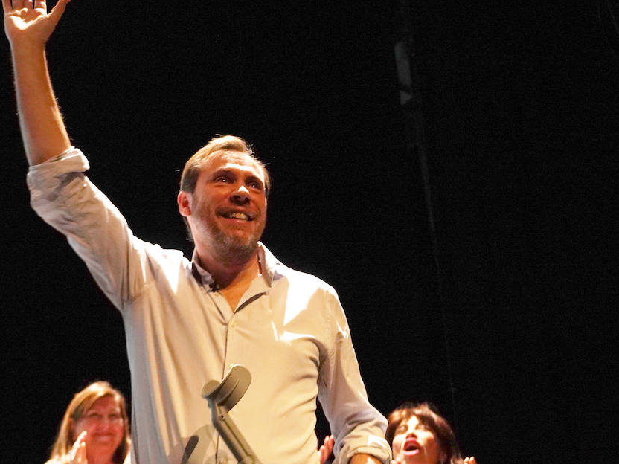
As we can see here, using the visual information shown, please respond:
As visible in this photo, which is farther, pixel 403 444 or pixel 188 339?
pixel 403 444

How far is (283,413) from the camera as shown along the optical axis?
140cm

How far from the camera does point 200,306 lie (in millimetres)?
1471

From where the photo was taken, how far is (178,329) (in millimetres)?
1445

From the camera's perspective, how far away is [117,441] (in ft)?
9.77

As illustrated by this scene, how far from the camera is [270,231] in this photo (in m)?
3.92

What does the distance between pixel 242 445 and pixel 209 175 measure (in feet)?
1.85

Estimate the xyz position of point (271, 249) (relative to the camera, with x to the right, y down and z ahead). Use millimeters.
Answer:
(-170, 77, 3881)

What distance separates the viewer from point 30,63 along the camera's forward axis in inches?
53.4

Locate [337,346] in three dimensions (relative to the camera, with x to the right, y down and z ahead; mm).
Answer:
(50, 206, 1588)

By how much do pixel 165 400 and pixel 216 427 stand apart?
0.16 m

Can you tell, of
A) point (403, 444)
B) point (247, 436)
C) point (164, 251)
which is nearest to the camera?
point (247, 436)

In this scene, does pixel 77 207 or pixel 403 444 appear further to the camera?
pixel 403 444

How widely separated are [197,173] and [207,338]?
35 centimetres

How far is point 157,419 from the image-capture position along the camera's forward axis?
136 cm

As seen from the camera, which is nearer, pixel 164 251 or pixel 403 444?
pixel 164 251

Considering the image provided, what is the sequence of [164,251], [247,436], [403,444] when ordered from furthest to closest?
1. [403,444]
2. [164,251]
3. [247,436]

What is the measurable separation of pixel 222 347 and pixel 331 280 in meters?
2.58

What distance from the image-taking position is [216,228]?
1.53m

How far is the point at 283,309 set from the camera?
1517 mm

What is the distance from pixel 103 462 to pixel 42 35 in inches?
74.9

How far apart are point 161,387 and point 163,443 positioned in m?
0.10

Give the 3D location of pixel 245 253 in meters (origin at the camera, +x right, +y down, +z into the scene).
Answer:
(-0.11, 0.04, 1.54)
